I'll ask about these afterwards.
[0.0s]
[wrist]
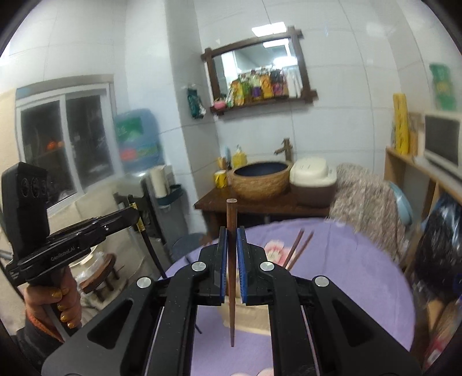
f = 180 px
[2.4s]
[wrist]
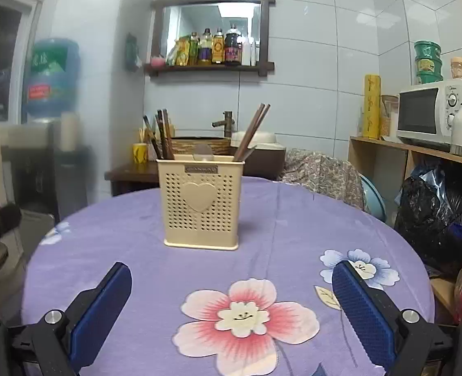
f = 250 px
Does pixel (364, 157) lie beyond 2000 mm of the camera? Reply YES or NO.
NO
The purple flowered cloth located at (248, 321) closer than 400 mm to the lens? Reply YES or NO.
YES
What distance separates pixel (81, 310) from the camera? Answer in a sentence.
I'd estimate 67 mm.
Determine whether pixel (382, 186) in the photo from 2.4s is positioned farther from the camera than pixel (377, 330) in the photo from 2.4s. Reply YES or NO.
YES
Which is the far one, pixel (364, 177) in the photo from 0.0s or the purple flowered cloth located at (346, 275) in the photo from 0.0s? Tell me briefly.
Pixel (364, 177) in the photo from 0.0s.
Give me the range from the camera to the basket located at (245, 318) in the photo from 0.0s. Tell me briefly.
Roughly 302 mm.
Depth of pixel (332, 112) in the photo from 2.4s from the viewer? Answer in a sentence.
Its depth is about 1380 mm.
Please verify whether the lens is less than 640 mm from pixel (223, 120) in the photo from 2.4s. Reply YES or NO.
NO
